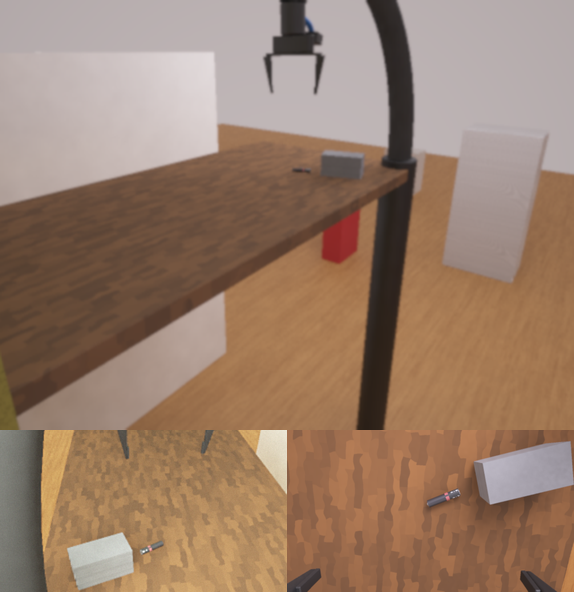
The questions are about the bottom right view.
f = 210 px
From the viewpoint of this photo, the battery at (443, 498) is 27.9 centimetres away.
From the viewpoint of this photo, the block at (525, 472) is 23.1 centimetres away.
From the viewpoint of this photo, the point at (399, 479) is 28.3 centimetres away.
From the viewpoint of this photo, the point at (538, 570) is 31.8 centimetres away.
From the viewpoint of this photo, the point at (517, 566) is 31.6 centimetres away.
From the viewpoint of this photo, the point at (409, 528) is 30.0 centimetres away.
For the point at (563, 447) versus the point at (353, 438), the deeper object is the point at (353, 438).
